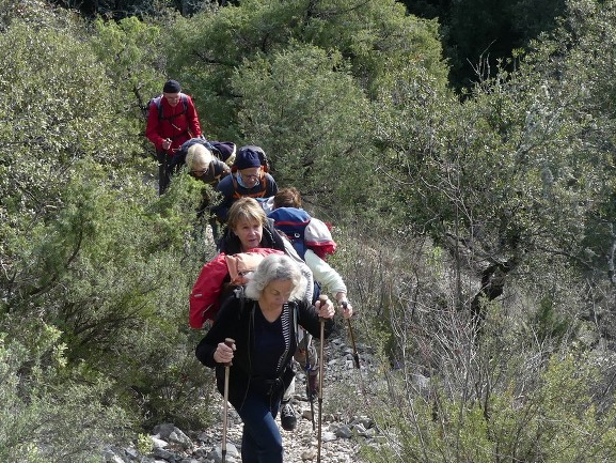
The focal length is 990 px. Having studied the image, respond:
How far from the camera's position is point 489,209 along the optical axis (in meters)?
8.92

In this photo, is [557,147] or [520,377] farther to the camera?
[557,147]

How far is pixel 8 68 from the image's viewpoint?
8.58 metres

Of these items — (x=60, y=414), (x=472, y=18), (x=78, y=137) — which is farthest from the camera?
(x=472, y=18)

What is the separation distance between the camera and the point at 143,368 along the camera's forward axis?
6.16 m

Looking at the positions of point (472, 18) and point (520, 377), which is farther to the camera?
point (472, 18)

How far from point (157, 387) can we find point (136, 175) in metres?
2.51

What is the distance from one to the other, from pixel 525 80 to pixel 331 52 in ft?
12.4

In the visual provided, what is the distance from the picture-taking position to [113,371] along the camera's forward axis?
5934 millimetres

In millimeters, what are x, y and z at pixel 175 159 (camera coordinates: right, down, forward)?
(-1213, -657, 9280)

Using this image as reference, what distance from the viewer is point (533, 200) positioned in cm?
879

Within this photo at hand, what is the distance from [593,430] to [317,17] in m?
10.3

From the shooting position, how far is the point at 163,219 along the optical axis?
6540mm

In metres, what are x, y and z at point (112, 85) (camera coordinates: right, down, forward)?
(-2.18, -1.64, 11.35)

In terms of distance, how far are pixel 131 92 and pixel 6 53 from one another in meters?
3.49

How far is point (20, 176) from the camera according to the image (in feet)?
22.3

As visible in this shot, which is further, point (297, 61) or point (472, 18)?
point (472, 18)

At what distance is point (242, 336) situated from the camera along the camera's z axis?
16.9 feet

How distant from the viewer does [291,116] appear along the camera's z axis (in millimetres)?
11598

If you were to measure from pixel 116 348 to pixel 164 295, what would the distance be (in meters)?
0.42

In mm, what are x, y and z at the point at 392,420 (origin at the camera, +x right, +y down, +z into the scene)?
(468, 1049, 5476)

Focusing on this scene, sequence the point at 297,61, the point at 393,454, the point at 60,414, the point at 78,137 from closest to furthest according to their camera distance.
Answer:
the point at 60,414
the point at 393,454
the point at 78,137
the point at 297,61

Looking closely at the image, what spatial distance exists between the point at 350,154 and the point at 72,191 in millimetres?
5768
